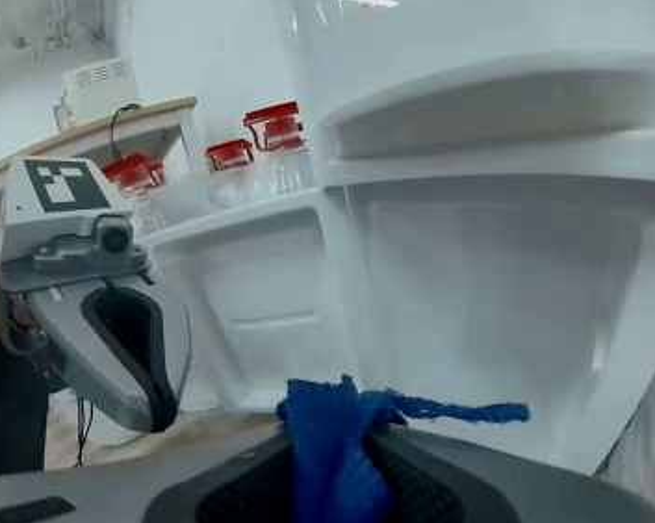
Quick check: how far is the spot at pixel 524,483 from the spot at pixel 446,455? I need it in cm.
2.4 cm

How far does the spot at pixel 327,479 lie from the point of view of this shot? I need it in cm.
7.7 cm

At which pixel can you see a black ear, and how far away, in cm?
not in frame

